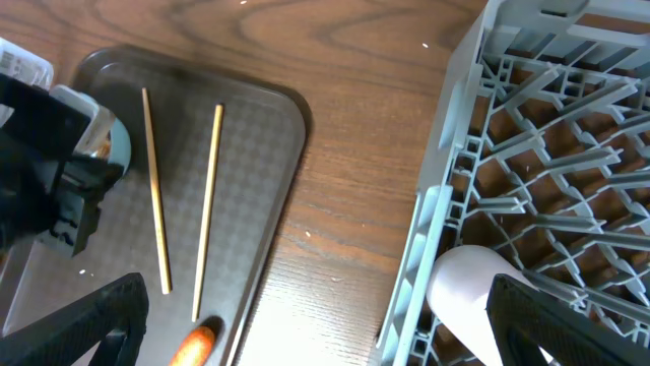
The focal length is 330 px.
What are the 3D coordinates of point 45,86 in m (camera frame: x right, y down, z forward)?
(-0.345, -0.118, 0.407)

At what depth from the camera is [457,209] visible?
32.3cm

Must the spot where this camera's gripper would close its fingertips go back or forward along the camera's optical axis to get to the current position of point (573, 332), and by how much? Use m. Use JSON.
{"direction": "back", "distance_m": 0.034}

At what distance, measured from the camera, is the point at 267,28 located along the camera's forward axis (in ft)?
1.262

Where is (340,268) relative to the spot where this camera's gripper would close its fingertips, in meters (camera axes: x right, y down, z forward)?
(0.020, 0.058, 0.254)

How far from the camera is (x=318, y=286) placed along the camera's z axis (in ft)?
1.150

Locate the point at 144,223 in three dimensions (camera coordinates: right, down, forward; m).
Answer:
(-0.207, 0.049, 0.383)

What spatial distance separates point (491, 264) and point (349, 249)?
0.144 m

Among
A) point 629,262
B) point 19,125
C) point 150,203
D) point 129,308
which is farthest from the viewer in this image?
point 150,203

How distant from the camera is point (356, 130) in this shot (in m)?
0.359

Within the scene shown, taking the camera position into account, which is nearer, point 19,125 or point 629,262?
point 19,125

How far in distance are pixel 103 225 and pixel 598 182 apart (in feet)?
1.745

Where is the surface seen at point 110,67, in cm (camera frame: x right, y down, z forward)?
(-26.4, -14.2, 40.8)

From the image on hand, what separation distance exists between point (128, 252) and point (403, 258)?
312mm

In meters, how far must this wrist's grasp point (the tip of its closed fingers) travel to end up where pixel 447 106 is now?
0.258

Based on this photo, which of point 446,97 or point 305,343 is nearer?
point 446,97

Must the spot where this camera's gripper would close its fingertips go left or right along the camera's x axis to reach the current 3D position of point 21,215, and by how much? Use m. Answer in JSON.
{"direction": "left", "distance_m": 0.219}

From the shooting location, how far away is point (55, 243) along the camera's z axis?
0.885 feet

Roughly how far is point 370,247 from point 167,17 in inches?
14.54

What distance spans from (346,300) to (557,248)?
0.680 ft

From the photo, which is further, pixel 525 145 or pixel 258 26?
pixel 258 26

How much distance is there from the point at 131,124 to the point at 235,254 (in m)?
0.204

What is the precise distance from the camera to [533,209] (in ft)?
1.023

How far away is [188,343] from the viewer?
341 millimetres

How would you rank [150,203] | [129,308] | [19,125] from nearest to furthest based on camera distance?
[129,308] → [19,125] → [150,203]

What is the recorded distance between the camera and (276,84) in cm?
37.7

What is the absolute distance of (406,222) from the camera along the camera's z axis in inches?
13.50
